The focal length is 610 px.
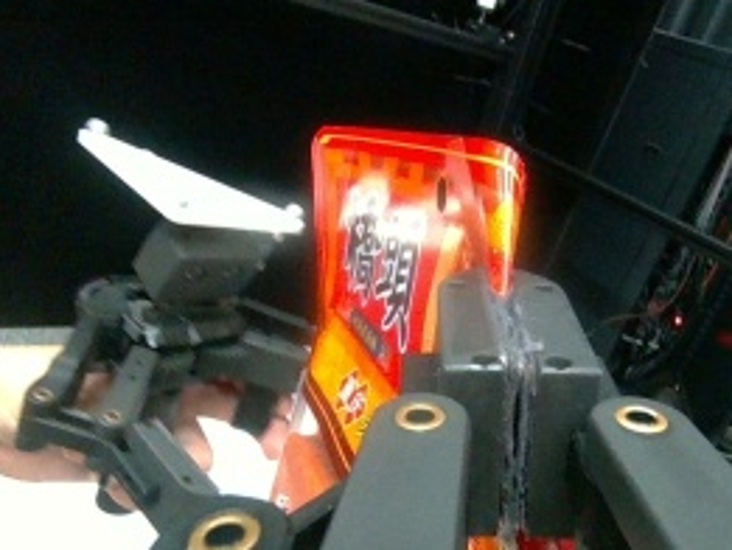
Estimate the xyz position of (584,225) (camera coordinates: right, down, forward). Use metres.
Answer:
(0.598, -0.134, 1.614)

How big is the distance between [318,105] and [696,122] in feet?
3.139

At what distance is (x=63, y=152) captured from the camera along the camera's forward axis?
47.46 inches

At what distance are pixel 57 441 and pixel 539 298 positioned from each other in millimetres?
175

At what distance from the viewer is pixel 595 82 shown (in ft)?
4.889

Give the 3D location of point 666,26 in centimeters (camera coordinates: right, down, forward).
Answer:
(107.9, -89.4, 210.4)

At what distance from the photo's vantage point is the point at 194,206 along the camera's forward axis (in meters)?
0.251

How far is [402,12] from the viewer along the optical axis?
4.702ft

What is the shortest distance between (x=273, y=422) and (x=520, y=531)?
22.0 centimetres

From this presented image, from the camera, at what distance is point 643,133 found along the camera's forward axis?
160.5 centimetres

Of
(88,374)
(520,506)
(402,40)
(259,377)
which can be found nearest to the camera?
(520,506)

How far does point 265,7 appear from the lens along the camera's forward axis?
1.252 metres

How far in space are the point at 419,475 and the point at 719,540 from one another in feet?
0.092

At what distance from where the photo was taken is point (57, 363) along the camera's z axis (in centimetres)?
23.0

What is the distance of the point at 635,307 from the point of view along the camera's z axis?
5.383 feet

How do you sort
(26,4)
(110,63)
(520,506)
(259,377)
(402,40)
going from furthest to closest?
1. (402,40)
2. (110,63)
3. (26,4)
4. (259,377)
5. (520,506)

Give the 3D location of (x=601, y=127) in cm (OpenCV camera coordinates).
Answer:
(59.1, -36.9, 148.2)

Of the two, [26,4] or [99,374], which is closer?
[99,374]

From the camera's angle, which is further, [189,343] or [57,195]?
[57,195]

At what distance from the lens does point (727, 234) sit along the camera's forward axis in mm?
1940

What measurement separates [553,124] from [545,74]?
0.496 feet

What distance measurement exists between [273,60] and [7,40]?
0.462m

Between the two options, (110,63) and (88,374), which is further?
(110,63)
